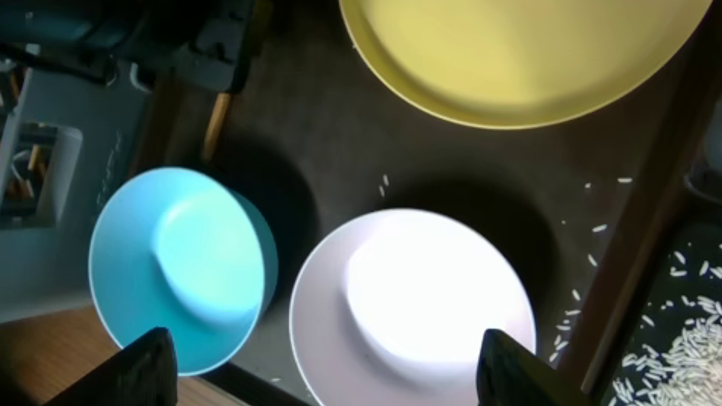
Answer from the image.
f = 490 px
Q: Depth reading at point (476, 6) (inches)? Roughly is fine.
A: 11
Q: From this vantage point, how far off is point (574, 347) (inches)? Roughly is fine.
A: 11
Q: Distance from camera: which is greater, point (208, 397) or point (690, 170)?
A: point (208, 397)
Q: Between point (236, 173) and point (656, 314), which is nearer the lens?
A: point (656, 314)
